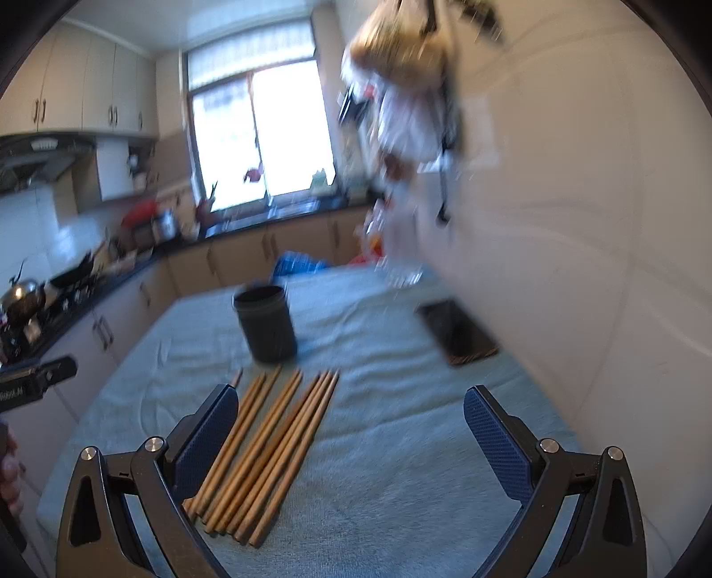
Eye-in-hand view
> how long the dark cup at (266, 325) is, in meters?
0.126 meters.
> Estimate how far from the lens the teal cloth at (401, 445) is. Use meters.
0.243 meters.
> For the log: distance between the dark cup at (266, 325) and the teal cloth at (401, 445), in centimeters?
23.0 centimeters.
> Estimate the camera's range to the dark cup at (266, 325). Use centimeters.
35.8 centimeters.
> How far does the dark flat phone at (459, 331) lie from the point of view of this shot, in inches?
15.1 inches.
